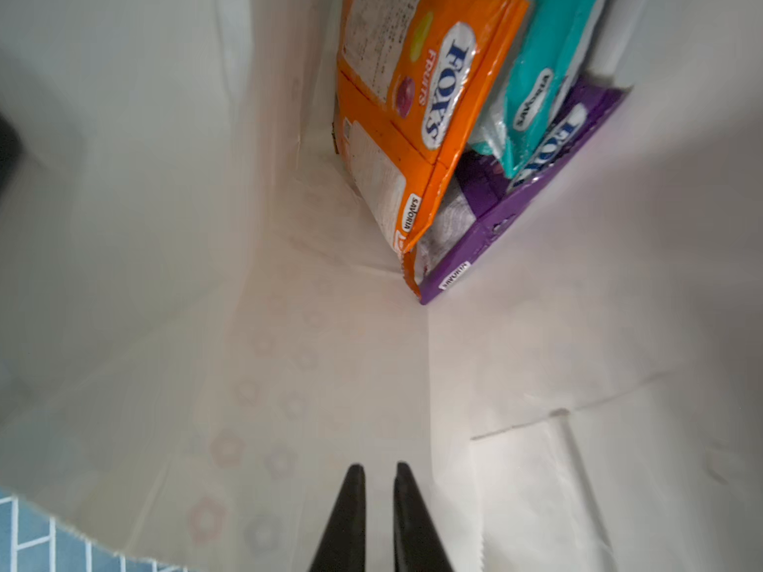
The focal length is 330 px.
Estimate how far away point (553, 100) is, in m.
0.136
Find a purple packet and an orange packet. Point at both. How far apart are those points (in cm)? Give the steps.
Purple packet: at (485, 200), depth ≈ 16.8 cm
Orange packet: at (426, 34), depth ≈ 14.0 cm
Gap in the image plane ≈ 6.8 cm
Depth gap = 16.8 - 14.0 = 2.8 cm
Distance = sqrt(gap in the image plane^2 + depth gap^2) = sqrt(6.8^2 + 2.8^2) = 7.4 cm
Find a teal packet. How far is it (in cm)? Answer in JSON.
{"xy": [531, 89], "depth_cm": 13.5}
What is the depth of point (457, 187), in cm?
18.2
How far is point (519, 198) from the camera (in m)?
0.165
